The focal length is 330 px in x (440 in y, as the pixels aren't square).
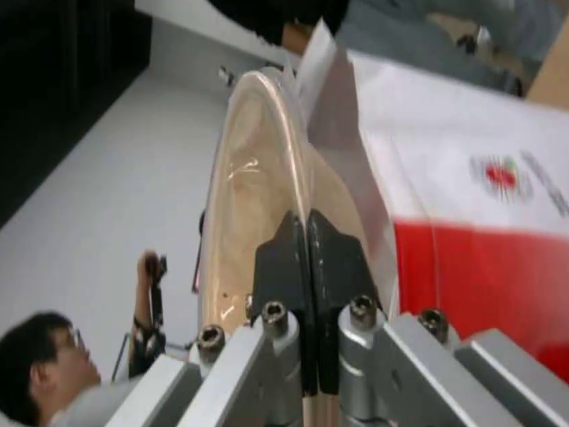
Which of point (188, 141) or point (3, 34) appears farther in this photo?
point (188, 141)

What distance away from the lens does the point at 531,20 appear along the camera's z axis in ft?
3.357

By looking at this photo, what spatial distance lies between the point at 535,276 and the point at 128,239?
3.368 meters

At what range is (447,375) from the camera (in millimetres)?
73

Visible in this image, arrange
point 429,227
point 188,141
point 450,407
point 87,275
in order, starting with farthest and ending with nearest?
1. point 188,141
2. point 87,275
3. point 429,227
4. point 450,407

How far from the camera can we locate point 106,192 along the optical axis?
10.971 feet

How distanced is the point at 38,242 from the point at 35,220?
207mm

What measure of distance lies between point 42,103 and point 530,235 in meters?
4.532

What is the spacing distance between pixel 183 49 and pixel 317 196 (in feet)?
17.438

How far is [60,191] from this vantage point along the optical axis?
313.9 centimetres

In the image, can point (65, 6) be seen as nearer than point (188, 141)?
Yes

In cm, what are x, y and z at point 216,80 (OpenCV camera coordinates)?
(-107.6, -157.1, 517.5)

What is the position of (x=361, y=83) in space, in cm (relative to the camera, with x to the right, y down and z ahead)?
(6.9, -8.7, 29.6)

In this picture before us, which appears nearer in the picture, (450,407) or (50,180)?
(450,407)

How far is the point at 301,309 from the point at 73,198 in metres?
3.691

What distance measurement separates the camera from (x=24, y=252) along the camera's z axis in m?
2.677

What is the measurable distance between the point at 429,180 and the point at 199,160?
4160 mm

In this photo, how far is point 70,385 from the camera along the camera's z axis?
85.7 cm

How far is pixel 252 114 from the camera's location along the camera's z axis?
187 millimetres

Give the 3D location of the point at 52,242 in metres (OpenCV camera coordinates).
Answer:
(-2.035, 0.189, 2.831)

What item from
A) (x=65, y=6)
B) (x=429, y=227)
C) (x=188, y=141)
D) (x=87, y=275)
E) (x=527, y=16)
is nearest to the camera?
(x=429, y=227)

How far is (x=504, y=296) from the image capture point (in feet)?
0.674

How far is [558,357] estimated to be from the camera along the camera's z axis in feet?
0.669
